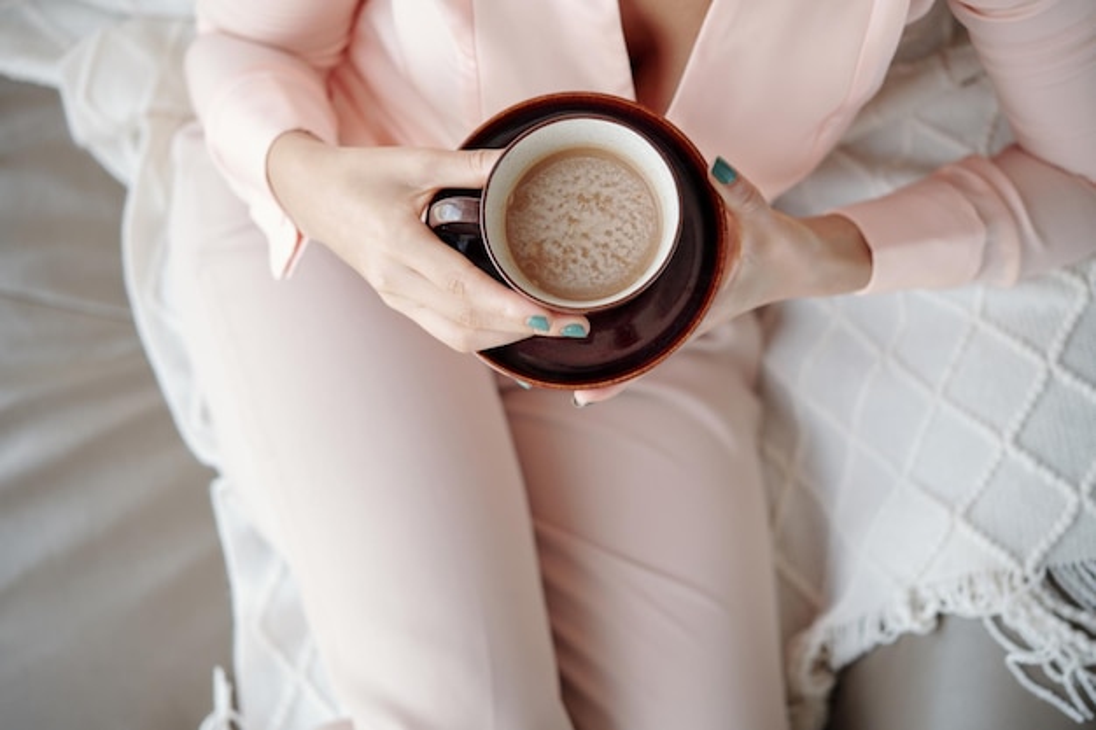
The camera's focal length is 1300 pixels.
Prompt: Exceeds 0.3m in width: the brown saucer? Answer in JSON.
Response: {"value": false}

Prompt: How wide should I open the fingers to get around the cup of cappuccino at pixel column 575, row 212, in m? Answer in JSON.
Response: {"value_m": 0.10}

